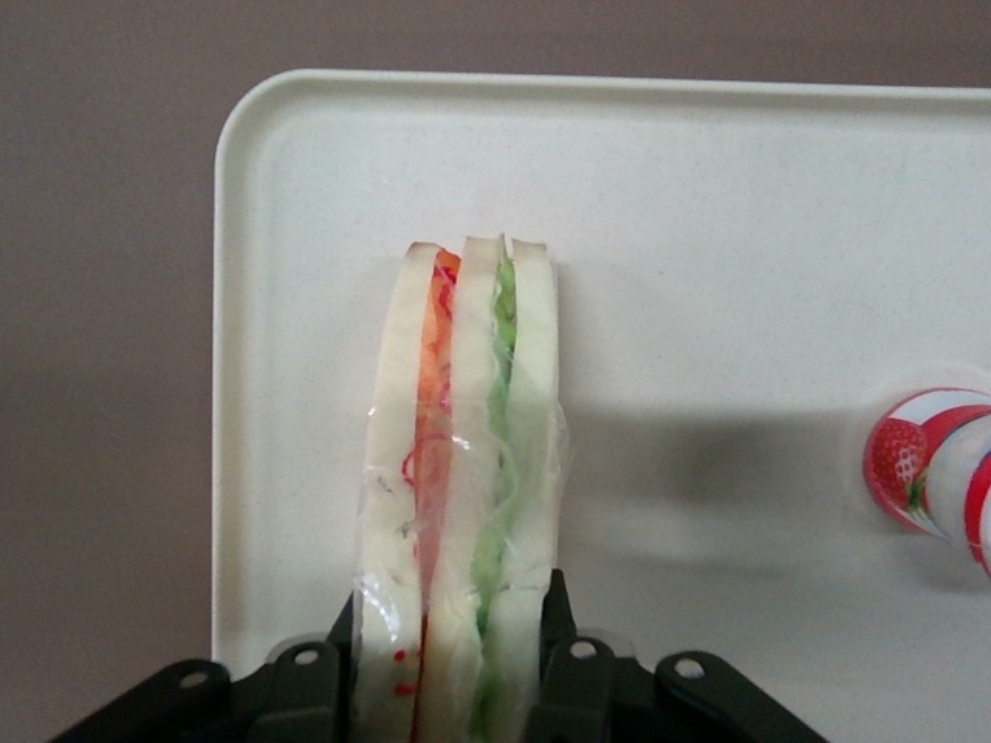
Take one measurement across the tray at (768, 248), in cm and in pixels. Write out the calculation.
Real size: about 18.7 cm
Opposite edges: (598, 625), (612, 79)
Size in the image = sqrt((612 - 598)^2 + (625 - 79)^2) = 546 px
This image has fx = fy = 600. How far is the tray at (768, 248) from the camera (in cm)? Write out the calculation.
Distance = focal length * real size / size in the image = 600 * 18.7 / 546 = 20.5 cm
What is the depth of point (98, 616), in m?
0.247
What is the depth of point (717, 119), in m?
0.195
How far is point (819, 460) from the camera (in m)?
0.203
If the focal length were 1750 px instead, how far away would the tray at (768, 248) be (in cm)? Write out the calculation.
Distance = focal length * real size / size in the image = 1750 * 18.7 / 546 = 59.9 cm
